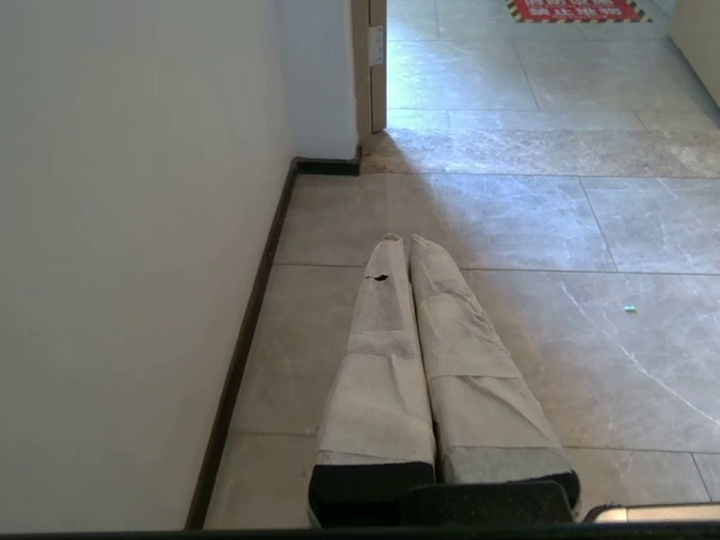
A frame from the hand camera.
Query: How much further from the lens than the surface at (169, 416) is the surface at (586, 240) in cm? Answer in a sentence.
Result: It's 50.7 cm farther away.
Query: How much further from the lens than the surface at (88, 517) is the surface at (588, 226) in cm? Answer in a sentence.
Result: It's 70.8 cm farther away.
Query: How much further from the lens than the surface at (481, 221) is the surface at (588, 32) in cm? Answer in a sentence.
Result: It's 89.0 cm farther away.
